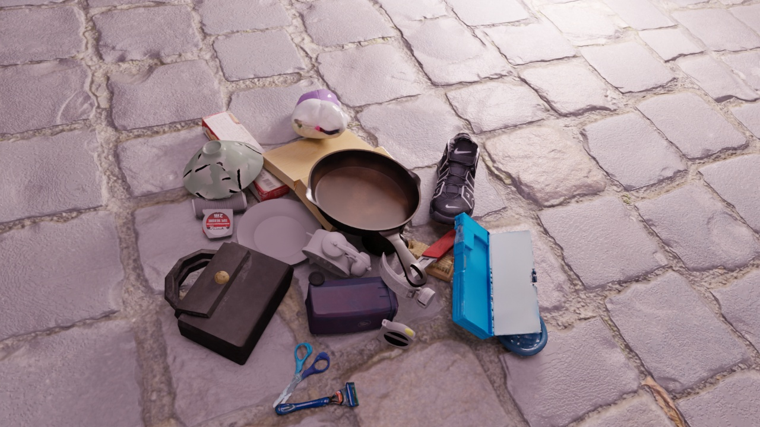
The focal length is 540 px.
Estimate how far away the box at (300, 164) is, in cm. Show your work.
Edges: (263, 153), (389, 156)
Real size parallel to the image plane ≈ 28.1 cm
Apparent size = √((389 − 263)² + (156 − 153)²) = 126 px
Distance from the camera = focal length × real size / apparent size = 540 × 28.1 / 126 = 120.4 cm
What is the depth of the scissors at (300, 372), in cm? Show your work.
Edges: (301, 342), (276, 407)
Real size parallel to the image plane ≈ 12.1 cm
Apparent size = √((301 − 276)² + (407 − 342)²) = 70 px
Distance from the camera = focal length × real size / apparent size = 540 × 12.1 / 70 = 93.3 cm
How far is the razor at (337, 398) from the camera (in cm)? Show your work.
Edges: (274, 407), (357, 398)
Real size parallel to the image plane ≈ 14.2 cm
Apparent size = √((357 − 274)² + (407 − 398)²) = 83 px
Distance from the camera = focal length × real size / apparent size = 540 × 14.2 / 83 = 92.4 cm
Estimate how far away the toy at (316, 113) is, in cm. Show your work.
Edges: (290, 117), (349, 117)
Real size parallel to the image plane ≈ 13.8 cm
Apparent size = 349 − 290 = 59 px
Distance from the camera = focal length × real size / apparent size = 540 × 13.8 / 59 = 126.3 cm
